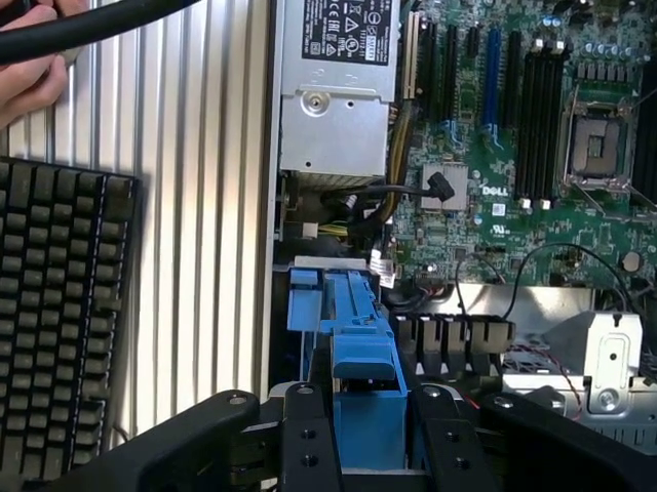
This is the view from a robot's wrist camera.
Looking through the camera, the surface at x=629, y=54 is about 39 cm away.
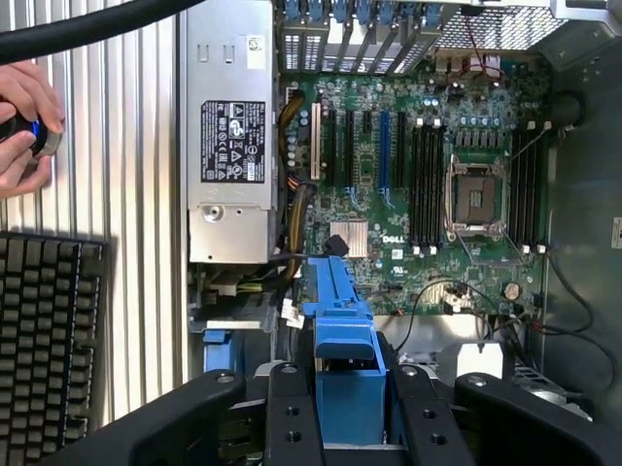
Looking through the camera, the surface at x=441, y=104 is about 46 cm away.
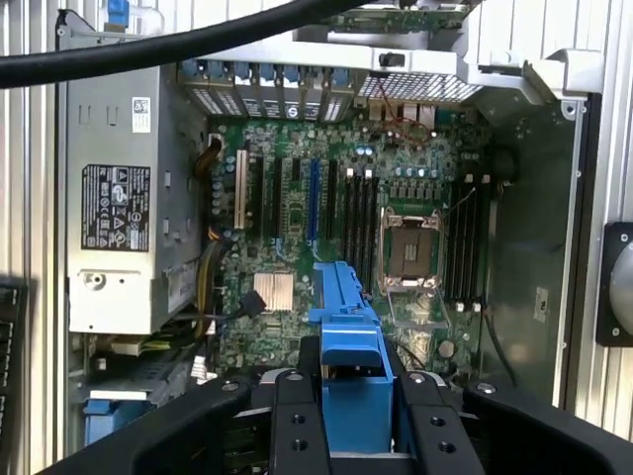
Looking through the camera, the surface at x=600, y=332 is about 50 cm away.
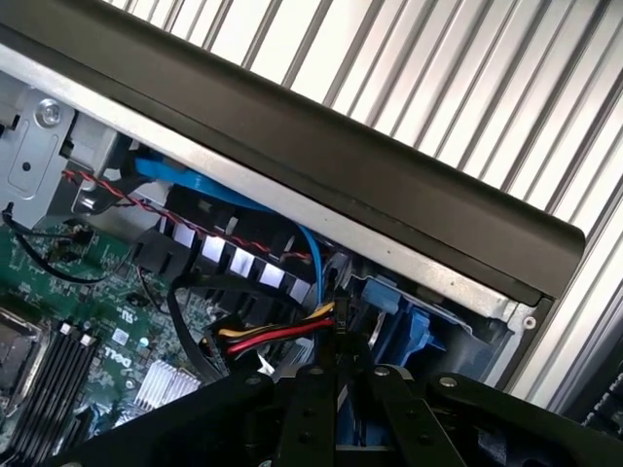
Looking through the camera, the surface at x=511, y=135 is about 31 cm away.
